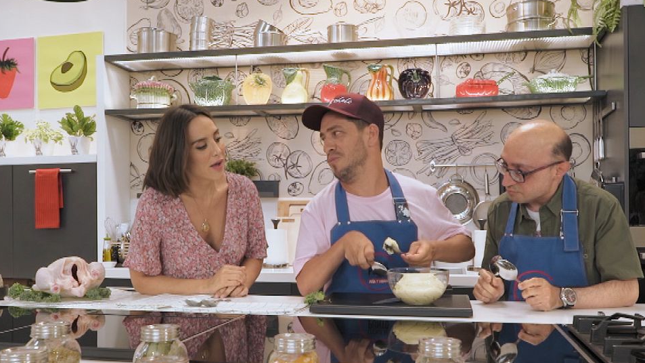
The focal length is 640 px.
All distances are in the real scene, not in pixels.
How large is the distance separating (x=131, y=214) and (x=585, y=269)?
133 inches

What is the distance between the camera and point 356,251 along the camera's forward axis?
7.42 feet

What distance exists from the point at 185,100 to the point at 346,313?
3.24 meters

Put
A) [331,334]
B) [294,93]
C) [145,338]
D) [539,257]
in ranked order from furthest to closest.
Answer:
[294,93] → [539,257] → [331,334] → [145,338]

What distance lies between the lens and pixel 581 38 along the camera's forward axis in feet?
12.8

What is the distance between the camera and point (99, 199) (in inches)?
171

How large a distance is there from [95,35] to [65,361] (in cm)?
415

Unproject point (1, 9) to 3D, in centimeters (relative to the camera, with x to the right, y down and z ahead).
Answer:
(-254, -135, 511)

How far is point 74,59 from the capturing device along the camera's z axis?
4.88 m

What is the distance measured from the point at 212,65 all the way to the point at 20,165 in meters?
1.50

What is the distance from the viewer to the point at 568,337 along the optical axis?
1.48m

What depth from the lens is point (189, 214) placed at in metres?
2.73

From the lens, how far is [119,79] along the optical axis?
181 inches

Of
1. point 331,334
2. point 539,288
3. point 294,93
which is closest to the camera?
point 331,334

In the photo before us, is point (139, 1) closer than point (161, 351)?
No

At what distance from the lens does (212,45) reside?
176 inches

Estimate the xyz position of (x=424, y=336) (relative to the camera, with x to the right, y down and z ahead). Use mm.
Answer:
(235, 359, 1453)

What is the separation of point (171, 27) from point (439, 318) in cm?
362

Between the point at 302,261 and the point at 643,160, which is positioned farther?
the point at 643,160

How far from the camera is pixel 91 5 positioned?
4892 mm

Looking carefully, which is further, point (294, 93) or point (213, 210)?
point (294, 93)

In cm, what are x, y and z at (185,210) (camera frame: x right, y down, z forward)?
(-58, 13, 270)

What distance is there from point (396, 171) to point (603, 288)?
2.43 metres
